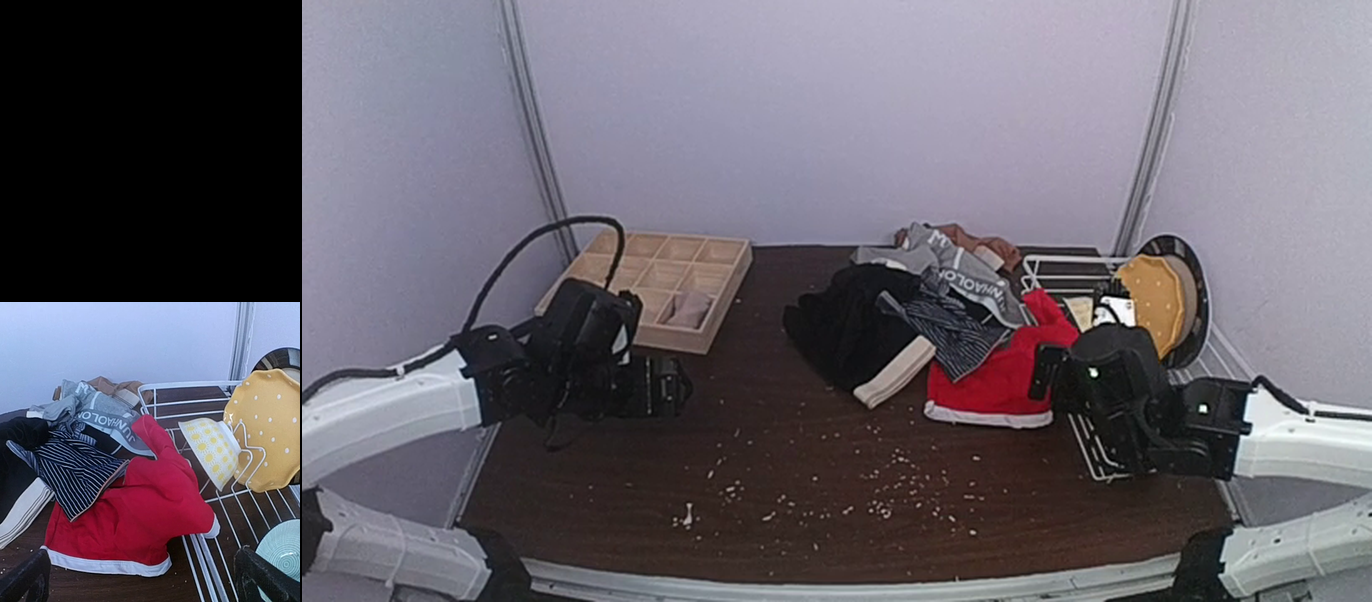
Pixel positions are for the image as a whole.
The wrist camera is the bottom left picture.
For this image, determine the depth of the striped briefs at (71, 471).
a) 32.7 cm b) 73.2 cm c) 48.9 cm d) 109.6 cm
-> a) 32.7 cm
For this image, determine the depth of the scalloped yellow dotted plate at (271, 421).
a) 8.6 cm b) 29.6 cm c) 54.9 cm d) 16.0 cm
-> b) 29.6 cm
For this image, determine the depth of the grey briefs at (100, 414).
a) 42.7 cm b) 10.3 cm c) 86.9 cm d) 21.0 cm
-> a) 42.7 cm
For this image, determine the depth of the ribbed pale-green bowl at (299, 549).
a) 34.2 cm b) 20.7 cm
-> b) 20.7 cm
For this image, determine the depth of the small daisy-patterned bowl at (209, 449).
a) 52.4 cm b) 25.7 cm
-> b) 25.7 cm
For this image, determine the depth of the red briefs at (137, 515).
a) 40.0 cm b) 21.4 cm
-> b) 21.4 cm
